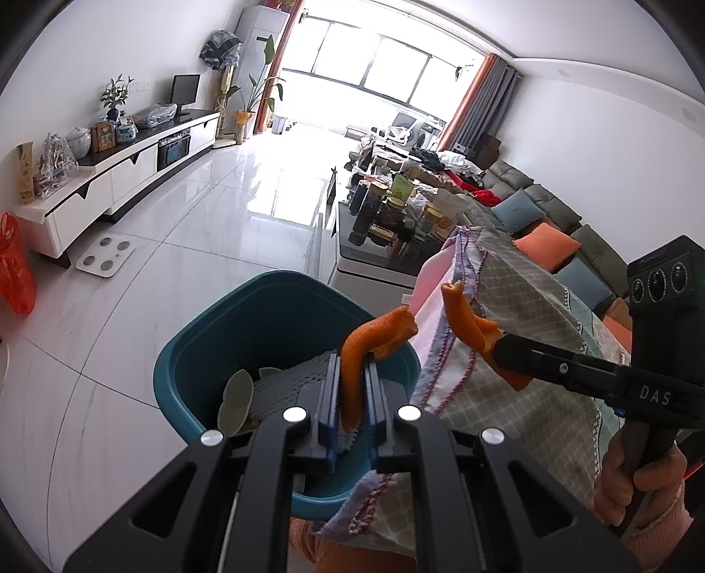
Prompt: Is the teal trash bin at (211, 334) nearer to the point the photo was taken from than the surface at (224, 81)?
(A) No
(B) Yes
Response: B

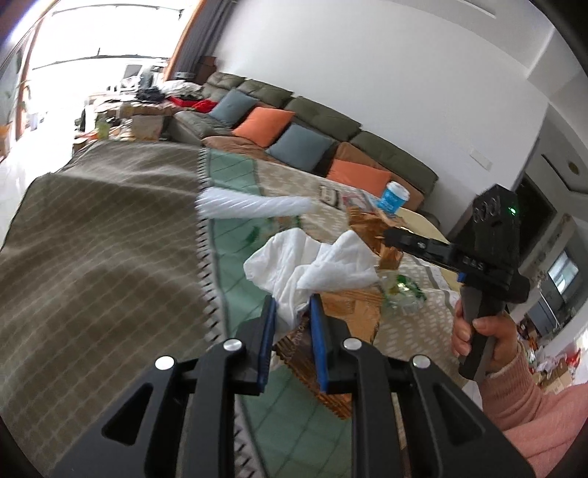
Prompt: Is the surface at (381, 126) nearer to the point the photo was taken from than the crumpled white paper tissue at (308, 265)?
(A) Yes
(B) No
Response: B

